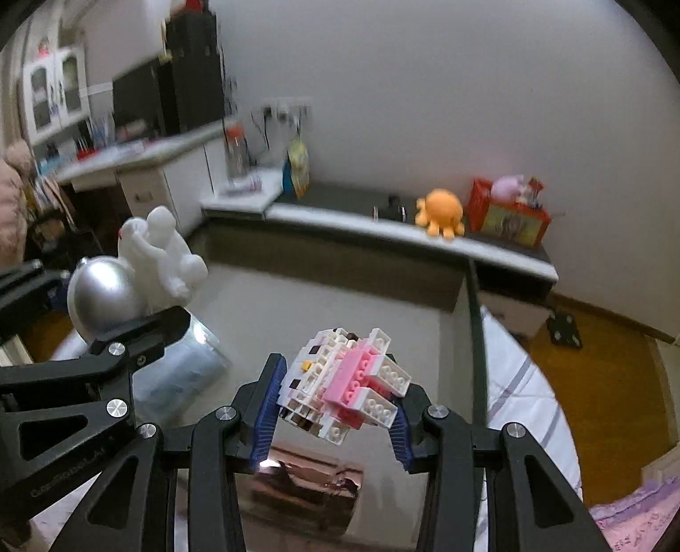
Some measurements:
(1) Pick the farther one: point column 419, row 348 or the pink-and-white brick model @ column 347, row 388.
Solution: point column 419, row 348
(2) Which is further into the scene, the shiny copper-coloured box @ column 308, row 490 or point column 455, row 173?
Solution: point column 455, row 173
(3) For this image, is the camera closer to point column 481, row 273 or not, when compared with point column 441, row 263?
Solution: no
(4) How much distance separates the camera from point column 226, row 329? Round it.
Solution: approximately 22 centimetres
(5) What distance is there between the shiny copper-coloured box @ column 308, row 490 and the pink-and-white brick model @ column 347, row 388? Round it.
Solution: approximately 7 centimetres
(6) Point column 268, row 81 vs point column 554, row 264, which is nearer the lens?
Solution: point column 268, row 81
